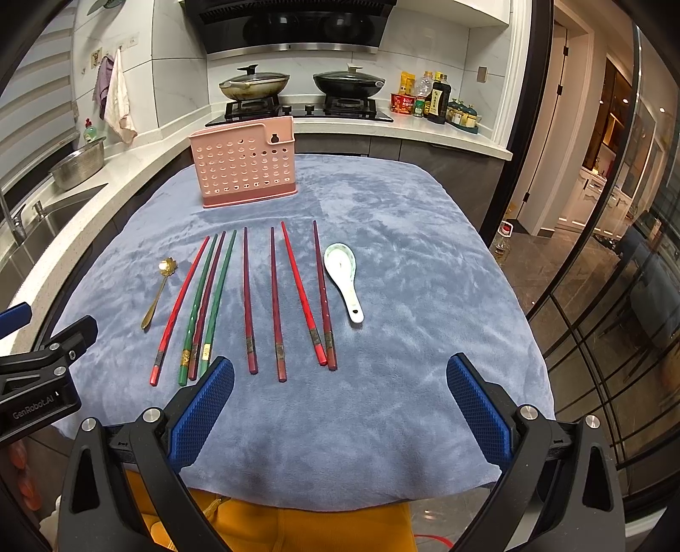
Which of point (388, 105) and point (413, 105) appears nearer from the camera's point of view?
point (413, 105)

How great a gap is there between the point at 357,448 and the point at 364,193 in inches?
16.53

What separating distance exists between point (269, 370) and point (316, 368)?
46mm

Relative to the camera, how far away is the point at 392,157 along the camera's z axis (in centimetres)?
92.7

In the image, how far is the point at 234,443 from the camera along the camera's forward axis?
181 millimetres

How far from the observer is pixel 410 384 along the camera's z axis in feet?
0.752

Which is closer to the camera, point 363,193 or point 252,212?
point 252,212

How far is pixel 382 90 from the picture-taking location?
116.3 centimetres

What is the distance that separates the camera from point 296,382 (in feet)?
0.747

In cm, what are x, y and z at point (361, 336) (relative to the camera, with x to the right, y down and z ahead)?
(2.0, 5.2, 26.4)

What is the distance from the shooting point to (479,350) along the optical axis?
0.833 feet

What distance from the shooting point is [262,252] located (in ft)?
1.152

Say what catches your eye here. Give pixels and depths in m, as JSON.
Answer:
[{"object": "gold flower-bowl spoon", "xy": [157, 292], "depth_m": 0.288}, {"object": "pink perforated utensil holder", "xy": [245, 167], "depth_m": 0.410}, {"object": "white ceramic spoon", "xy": [344, 276], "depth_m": 0.314}]

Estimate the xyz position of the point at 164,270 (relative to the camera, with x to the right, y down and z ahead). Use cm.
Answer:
(-24.6, -2.0, 30.7)

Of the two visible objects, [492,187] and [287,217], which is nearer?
[287,217]

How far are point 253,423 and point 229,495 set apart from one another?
2.83 inches

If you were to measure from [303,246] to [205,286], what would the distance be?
0.144 m

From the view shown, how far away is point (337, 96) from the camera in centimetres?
94.9
